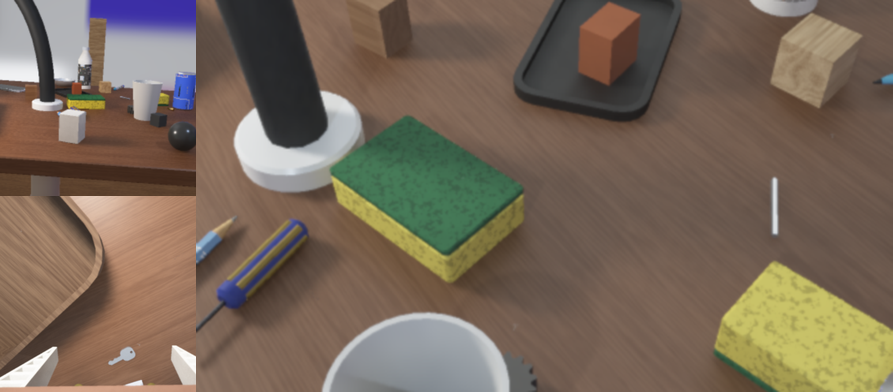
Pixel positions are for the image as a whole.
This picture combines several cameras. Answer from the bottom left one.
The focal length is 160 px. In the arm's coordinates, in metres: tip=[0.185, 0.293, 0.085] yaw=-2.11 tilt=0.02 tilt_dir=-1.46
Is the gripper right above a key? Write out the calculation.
Key: pixel (124, 355)
Where the gripper would land: (113, 318)
Offset right in the image: about 0.015 m
Offset up in the image: about -0.054 m
Image right, in the arm's axes = (cos(yaw), sin(yaw)) = (cos(-2.11), sin(-2.11)) = (-0.513, -0.858)
Image up, in the arm's axes = (-sin(yaw), cos(yaw)) = (0.858, -0.513)
Move = offset right * image right + offset up * image up = 0.015 * (-0.513, -0.858) + (-0.054) * (0.858, -0.513) = (-0.054, 0.015) m
Goal = tip + move = (0.185, 0.293) + (-0.054, 0.015) = (0.131, 0.308) m
Length of the move = sqrt((-0.054)^2 + 0.015^2) = 0.056 m
Lined up (within 0.02 m)? 0.056 >= 0.02, so no
